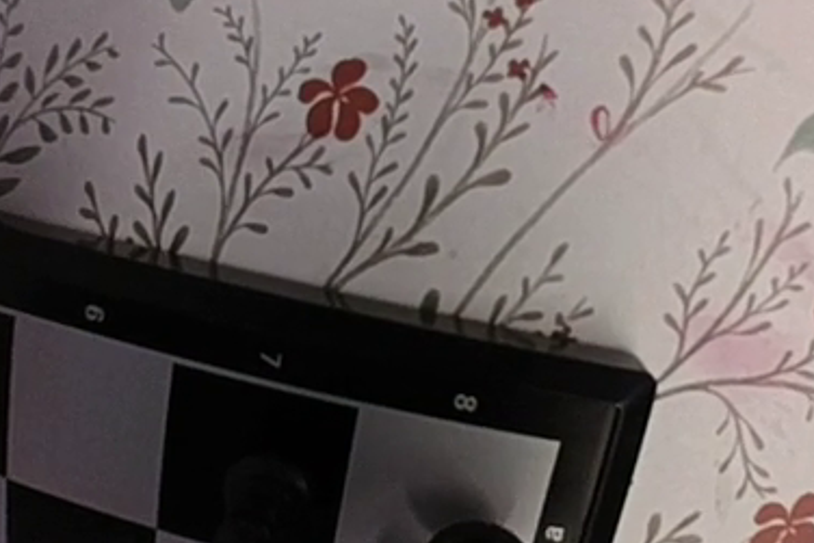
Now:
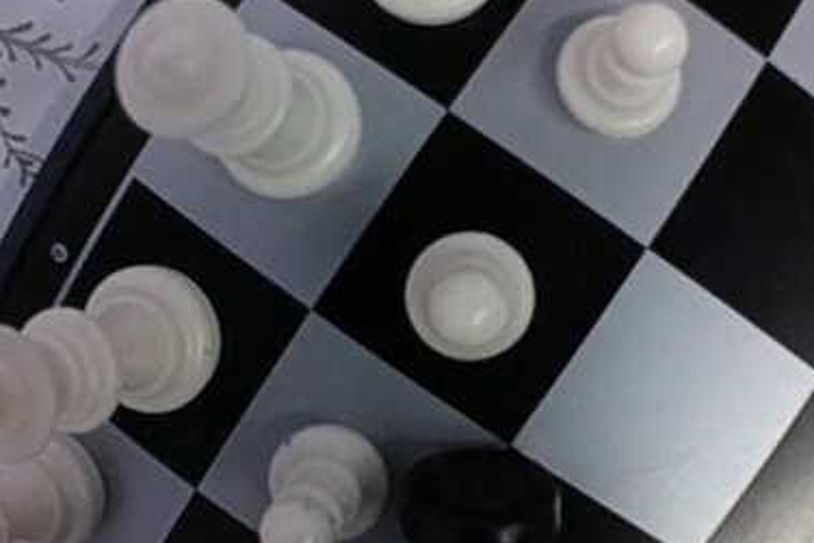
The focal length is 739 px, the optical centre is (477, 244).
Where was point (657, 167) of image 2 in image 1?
out of view
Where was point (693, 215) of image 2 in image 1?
out of view
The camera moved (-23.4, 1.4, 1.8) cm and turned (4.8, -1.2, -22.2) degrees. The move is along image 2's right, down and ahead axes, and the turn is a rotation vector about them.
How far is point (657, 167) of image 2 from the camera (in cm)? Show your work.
In image 1: out of view, so can't triangulate
Estimated depth ~ 9.4 cm
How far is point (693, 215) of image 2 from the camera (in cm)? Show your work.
In image 1: out of view, so can't triangulate
Estimated depth ~ 9.4 cm
